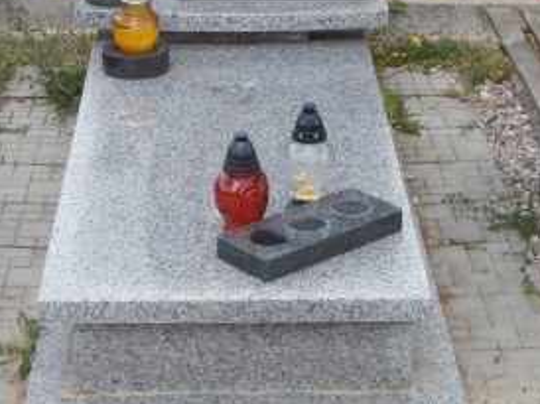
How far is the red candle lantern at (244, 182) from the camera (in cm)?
338.1
